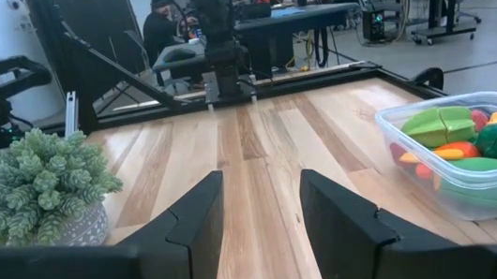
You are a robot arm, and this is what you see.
Query: fingertips to the potted plant, full move in tool frame pls
A rough figure will do.
Result: 7 inches to the left, 4 inches down and 6 inches forward to reach the potted plant.
